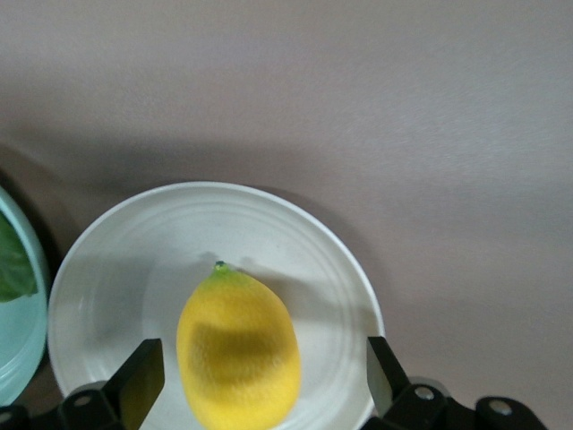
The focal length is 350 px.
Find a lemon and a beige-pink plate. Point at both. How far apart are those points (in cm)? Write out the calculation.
Lemon: at (238, 354), depth ≈ 15.5 cm
Beige-pink plate: at (304, 242), depth ≈ 19.9 cm
Difference in the image plane ≈ 5.7 cm
Depth difference = 19.9 − 15.5 = 4.4 cm
Total distance = √(difference in the image plane² + depth difference²) = √(5.7² + 4.4²) = 7.2 cm
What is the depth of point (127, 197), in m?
0.216
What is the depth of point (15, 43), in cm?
20.4
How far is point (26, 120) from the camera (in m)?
0.211
